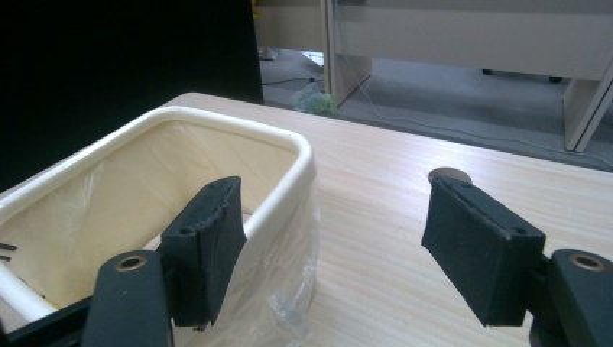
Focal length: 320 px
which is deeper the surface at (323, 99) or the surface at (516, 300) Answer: the surface at (323, 99)
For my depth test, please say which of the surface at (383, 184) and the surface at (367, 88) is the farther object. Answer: the surface at (367, 88)
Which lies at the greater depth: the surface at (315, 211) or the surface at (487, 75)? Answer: the surface at (487, 75)
